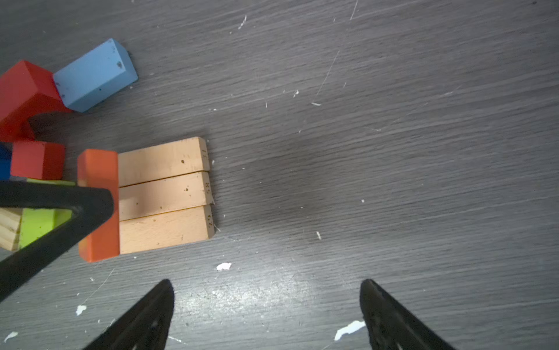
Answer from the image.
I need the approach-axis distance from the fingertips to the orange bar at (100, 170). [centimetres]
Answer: 4.8cm.
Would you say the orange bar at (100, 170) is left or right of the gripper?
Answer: Left.
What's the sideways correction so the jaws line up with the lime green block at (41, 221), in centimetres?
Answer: Left by 18.8cm.
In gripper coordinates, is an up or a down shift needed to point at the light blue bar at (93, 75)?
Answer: Up.
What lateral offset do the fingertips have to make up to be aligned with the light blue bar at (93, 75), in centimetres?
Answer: Left by 14.3cm.
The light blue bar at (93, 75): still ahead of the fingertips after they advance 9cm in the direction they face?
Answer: Yes.
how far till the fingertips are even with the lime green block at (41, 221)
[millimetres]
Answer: 69mm.
